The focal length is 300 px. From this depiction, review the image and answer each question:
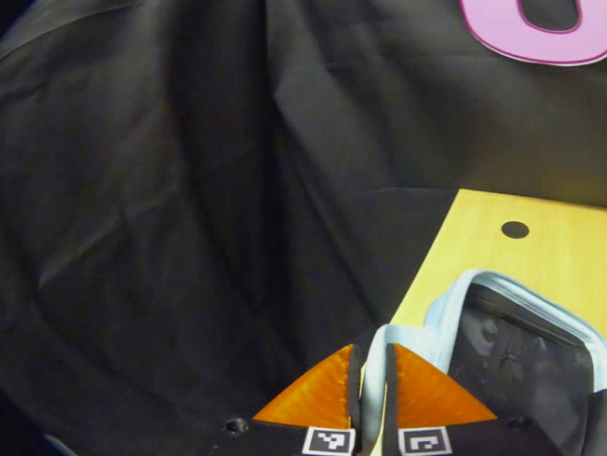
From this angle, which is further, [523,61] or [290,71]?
[290,71]

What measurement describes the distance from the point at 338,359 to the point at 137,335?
0.518 m

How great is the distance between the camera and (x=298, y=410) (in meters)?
0.088

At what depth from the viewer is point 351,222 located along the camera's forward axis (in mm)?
799

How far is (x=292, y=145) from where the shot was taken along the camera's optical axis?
2.324 ft

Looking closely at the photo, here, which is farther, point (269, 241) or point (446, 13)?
point (269, 241)

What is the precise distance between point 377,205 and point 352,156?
156 millimetres

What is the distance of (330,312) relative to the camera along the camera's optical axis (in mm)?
877

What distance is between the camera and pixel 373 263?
86.2cm

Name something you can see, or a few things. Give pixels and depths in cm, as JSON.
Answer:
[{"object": "wooden table", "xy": [601, 252], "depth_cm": 28.9}]

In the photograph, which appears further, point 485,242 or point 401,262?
point 401,262

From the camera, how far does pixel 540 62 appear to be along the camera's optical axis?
28.9cm

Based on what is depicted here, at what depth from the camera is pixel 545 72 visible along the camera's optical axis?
0.978 ft

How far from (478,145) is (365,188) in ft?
0.996

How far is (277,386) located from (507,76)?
99.9 centimetres

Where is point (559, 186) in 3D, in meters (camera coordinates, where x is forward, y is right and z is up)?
(0.410, 0.484, 0.094)

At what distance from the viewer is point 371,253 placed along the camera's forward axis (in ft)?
2.752

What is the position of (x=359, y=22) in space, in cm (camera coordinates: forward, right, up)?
(44.3, 7.7, 45.0)
